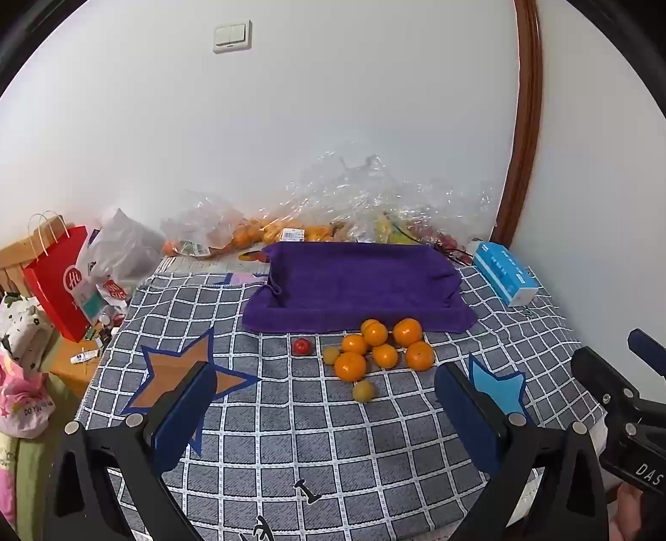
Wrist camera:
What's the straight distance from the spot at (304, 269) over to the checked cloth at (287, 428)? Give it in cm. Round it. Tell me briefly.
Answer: roughly 32 cm
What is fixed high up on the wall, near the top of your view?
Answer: A white light switch
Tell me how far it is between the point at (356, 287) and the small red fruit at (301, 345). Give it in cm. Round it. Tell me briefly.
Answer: Somewhere around 17 cm.
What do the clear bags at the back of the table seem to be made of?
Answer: Thin plastic
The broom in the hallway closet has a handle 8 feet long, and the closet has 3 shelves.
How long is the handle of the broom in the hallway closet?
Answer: The broom's handle is 8 feet long.
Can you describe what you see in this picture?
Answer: I see a table covered with a grey checked cloth, with loose fruit in front of a purple cloth, bags of fruit along the white wall behind, and dark gripper jaws in the foreground.
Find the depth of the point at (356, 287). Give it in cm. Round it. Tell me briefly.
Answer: 48 cm from the camera.
